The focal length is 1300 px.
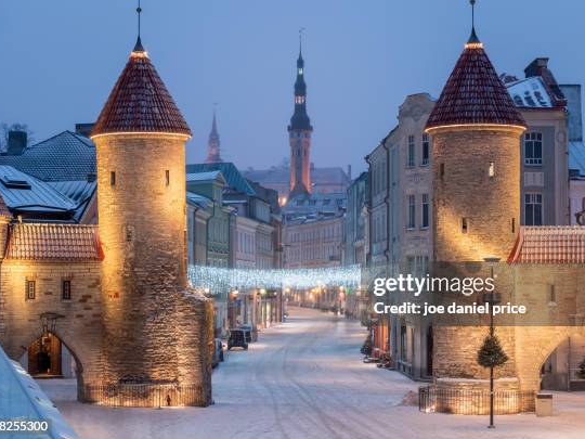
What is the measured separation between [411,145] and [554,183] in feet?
23.4

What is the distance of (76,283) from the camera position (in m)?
46.1

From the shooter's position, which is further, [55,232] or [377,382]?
[377,382]

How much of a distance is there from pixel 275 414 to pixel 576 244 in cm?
1203

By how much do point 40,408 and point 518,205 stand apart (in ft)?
86.4

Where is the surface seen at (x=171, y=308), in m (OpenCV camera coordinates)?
(-4.25, 3.13, 45.65)

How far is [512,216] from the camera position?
45.4 metres

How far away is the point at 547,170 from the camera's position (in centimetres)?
5855

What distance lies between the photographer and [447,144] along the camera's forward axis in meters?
45.4

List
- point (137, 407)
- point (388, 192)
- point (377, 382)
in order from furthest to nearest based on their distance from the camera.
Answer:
point (388, 192), point (377, 382), point (137, 407)

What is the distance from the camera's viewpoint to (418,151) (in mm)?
60744

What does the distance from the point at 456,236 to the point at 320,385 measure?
11.5 m

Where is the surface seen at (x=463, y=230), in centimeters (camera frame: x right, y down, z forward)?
(595, 38, 4515)

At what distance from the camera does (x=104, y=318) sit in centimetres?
4611

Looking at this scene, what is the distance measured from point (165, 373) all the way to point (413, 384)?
46.4 ft

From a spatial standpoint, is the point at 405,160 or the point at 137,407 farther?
the point at 405,160

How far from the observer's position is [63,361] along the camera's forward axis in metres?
57.4

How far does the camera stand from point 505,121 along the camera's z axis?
44.8 m

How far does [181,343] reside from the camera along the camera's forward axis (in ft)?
149

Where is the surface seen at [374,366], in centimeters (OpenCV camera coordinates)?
(417, 751, 6603)

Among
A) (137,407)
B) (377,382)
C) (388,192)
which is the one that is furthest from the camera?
(388,192)

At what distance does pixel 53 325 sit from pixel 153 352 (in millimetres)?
3672

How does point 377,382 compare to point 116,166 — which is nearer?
point 116,166
